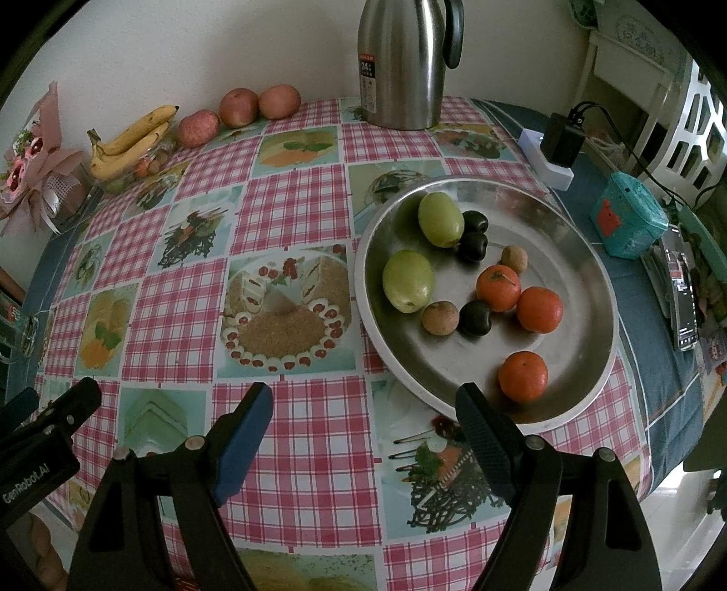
The side of the image the green fruit located at x=407, y=281 must move toward to reach the steel plate located at x=586, y=272 is the right.
For the small brown fruit located at x=439, y=318 to get to the steel plate located at x=586, y=272, it must be dragged across the image to the right.
The steel plate located at x=586, y=272 lies, in relation to the dark plum, on the right side of it in the image.
